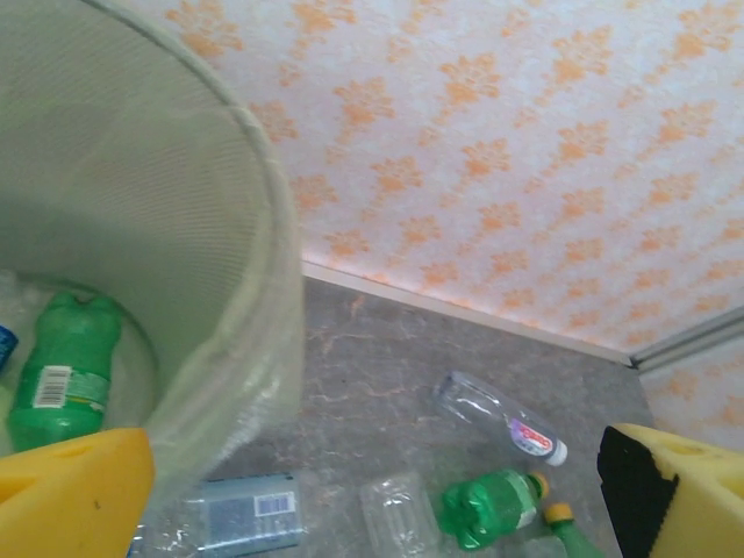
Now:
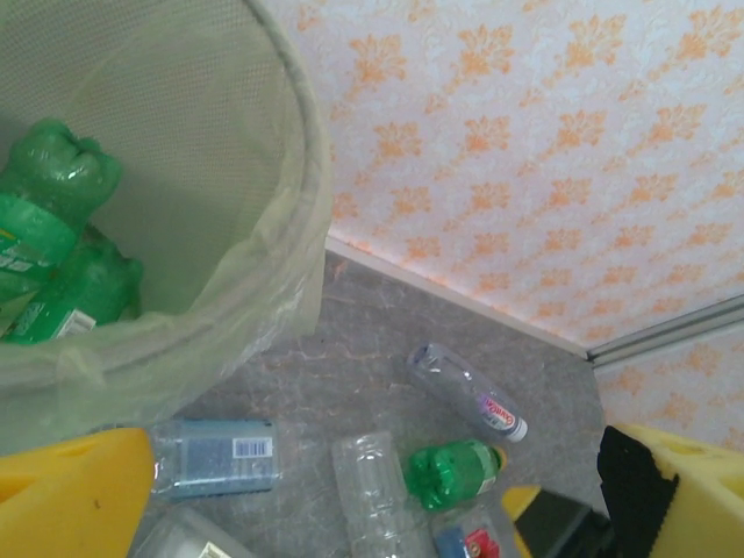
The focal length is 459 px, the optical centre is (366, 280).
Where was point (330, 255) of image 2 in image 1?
[346, 291]
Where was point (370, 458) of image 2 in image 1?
[397, 503]
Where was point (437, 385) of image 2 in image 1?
[466, 414]
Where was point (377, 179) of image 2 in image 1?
[382, 214]
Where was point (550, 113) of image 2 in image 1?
[548, 129]
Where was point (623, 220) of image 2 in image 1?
[645, 224]
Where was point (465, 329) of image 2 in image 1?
[493, 351]
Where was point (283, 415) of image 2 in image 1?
[308, 462]
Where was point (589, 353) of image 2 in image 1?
[633, 359]
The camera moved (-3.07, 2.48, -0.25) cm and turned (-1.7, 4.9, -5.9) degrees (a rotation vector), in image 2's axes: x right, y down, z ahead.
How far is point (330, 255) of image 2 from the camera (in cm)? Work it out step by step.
Same point in image 1: (346, 291)
Lens distortion: small
Corrected for the turn = (346, 291) rotated by (1.7, -4.9, 5.9) degrees = (306, 273)
Disparity in x = 306 - 330 = -24 px
Pixels from centre = 306 - 366 = -60 px
Depth = (focal length * move right - pixels from centre * move ahead) / disparity = (459 * (-3.07) - (-60) * (-0.25)) / (-24) = (-1409.13 - 15) / (-24) = -1424.13 / (-24) = 59.3 cm
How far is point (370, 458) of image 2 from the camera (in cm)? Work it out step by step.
Same point in image 1: (397, 503)
Lens distortion: small
Corrected for the turn = (397, 503) rotated by (1.7, -4.9, 5.9) degrees = (336, 486)
Disparity in x = 336 - 370 = -34 px
Pixels from centre = 336 - 366 = -30 px
Depth = (focal length * move right - pixels from centre * move ahead) / disparity = (459 * (-3.07) - (-30) * (-0.25)) / (-34) = (-1409.13 - 7.5) / (-34) = -1416.63 / (-34) = 41.7 cm
